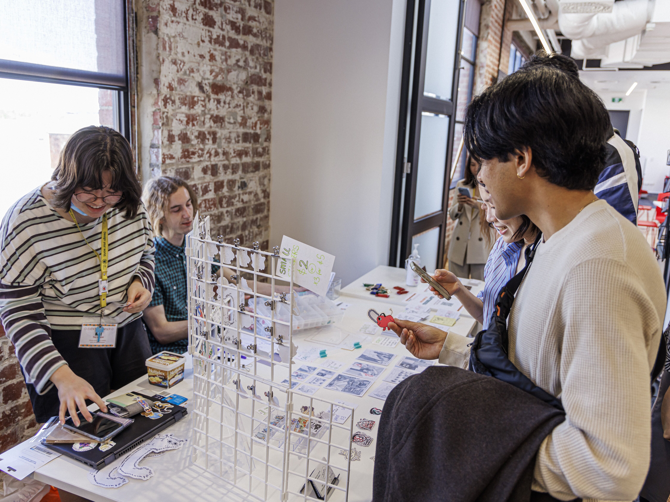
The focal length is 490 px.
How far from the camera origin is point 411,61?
351 centimetres

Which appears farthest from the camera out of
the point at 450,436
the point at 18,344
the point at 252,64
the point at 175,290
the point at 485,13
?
the point at 485,13

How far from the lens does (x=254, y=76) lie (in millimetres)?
3475

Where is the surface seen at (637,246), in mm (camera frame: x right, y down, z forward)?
(485, -7, 795)

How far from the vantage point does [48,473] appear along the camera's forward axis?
122cm

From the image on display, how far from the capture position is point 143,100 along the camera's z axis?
2728 mm

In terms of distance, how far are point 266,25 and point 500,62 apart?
4736 millimetres

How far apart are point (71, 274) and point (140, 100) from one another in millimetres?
1399

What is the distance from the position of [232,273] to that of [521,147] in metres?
0.68

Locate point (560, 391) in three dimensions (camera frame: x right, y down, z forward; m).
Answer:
(0.38, 0.24, 0.84)

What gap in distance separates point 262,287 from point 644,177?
1737cm

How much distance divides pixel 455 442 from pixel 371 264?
2.83 metres

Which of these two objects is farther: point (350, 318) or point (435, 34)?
point (435, 34)

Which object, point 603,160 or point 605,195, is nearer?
point 603,160

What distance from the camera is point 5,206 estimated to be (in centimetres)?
228

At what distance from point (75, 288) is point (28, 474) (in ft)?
2.21

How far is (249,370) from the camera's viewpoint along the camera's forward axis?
5.43ft

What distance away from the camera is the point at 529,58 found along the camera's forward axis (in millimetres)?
1429

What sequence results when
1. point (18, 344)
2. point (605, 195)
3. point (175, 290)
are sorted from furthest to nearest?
point (175, 290), point (605, 195), point (18, 344)

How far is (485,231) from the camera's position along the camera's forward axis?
4086mm

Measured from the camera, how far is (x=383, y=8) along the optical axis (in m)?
3.26

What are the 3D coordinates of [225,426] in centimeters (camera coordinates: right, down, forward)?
(-26, 41, 117)

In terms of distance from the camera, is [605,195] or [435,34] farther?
[435,34]
